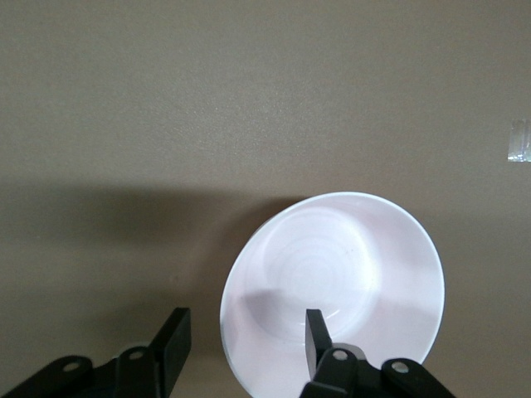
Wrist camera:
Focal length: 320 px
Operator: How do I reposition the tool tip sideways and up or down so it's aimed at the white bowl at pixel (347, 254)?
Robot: 0.061 metres to the right and 0.025 metres up should do it.
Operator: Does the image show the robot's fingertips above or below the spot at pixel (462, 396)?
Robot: The robot's fingertips appear above the spot at pixel (462, 396) in the image.
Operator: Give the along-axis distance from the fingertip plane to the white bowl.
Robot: 0.043 metres.
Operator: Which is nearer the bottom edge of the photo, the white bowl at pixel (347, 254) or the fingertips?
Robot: The fingertips are closer to the bottom edge than the white bowl at pixel (347, 254).
